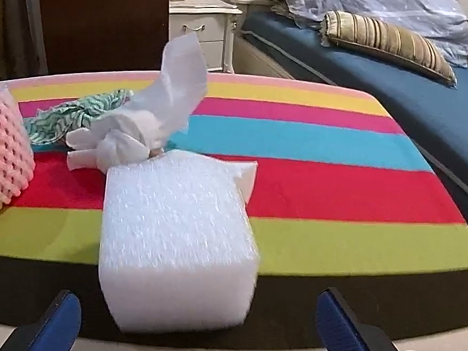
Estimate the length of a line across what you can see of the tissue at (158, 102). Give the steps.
True span ≈ 10.6 cm
Opposite edges: (87, 167), (205, 61)
Apparent span = √((205 − 87)² + (167 − 61)²) = 159 px
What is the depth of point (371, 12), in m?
1.21
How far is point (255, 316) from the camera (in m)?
0.15
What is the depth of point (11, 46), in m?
1.35
